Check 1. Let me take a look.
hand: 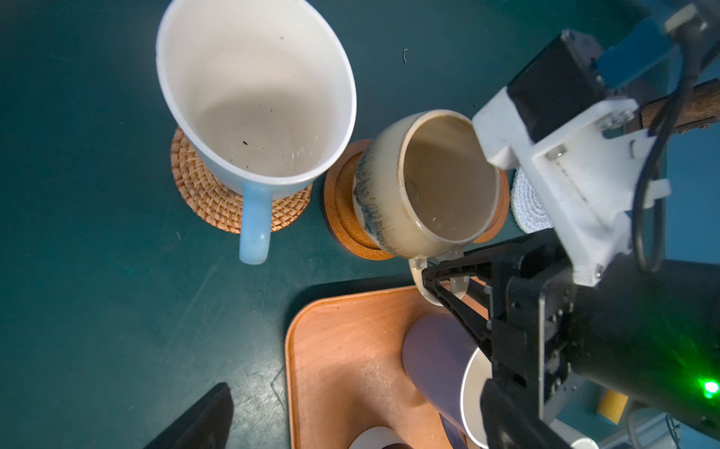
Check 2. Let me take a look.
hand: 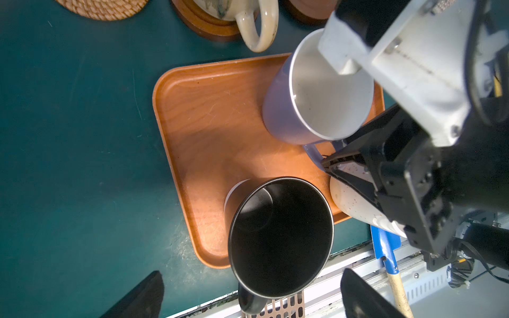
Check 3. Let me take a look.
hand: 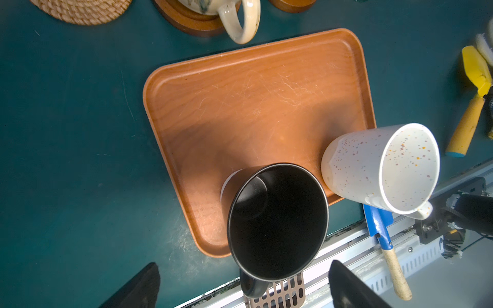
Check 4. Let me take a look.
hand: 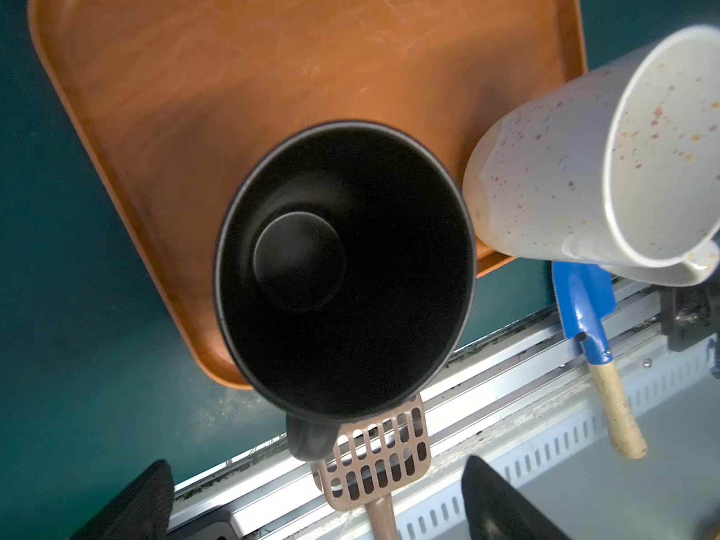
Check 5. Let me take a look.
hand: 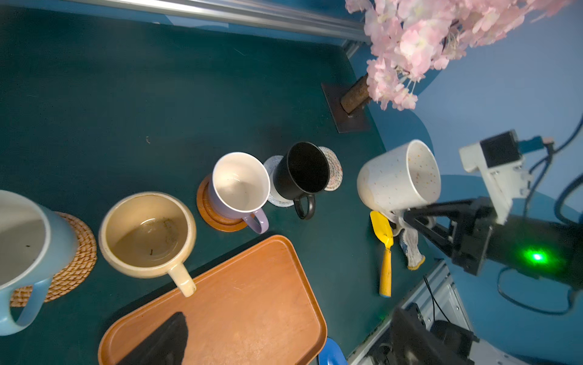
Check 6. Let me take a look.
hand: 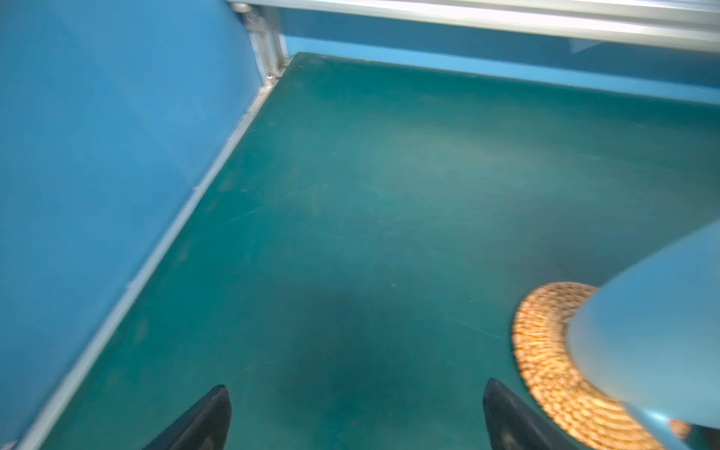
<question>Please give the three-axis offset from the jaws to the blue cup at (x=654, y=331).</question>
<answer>The arm brings its fingertips to the blue cup at (x=654, y=331) by translating the gripper 0.133 metres right, 0.001 metres up and 0.019 metres forward.</answer>
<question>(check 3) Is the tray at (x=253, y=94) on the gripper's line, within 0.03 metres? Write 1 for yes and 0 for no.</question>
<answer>0</answer>
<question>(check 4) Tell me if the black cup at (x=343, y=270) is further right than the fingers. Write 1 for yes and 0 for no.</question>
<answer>1</answer>
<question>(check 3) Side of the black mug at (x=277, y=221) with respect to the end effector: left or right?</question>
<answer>The black mug at (x=277, y=221) lies to the gripper's right.</answer>
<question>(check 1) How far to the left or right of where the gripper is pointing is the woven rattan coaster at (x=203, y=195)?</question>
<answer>Relative to the jaws, the side-to-side position of the woven rattan coaster at (x=203, y=195) is 0.116 metres left.</answer>
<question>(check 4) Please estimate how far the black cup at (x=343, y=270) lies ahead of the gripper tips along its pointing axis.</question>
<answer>The remaining forward travel before the fingers are even with the black cup at (x=343, y=270) is 0.110 metres.</answer>
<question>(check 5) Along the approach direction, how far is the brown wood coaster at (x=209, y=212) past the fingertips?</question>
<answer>In the gripper's forward direction, the gap from the tips to the brown wood coaster at (x=209, y=212) measures 0.228 metres.</answer>
